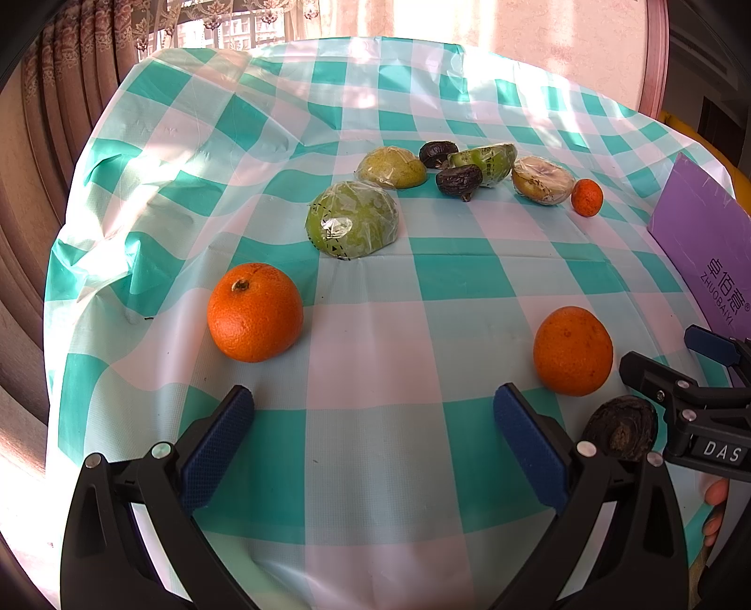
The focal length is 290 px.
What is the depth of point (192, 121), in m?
0.193
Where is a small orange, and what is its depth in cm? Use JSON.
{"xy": [587, 194], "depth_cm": 20.1}
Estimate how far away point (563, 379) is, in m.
0.096
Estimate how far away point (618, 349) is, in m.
0.125
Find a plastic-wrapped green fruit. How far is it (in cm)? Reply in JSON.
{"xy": [353, 219], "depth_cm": 15.9}
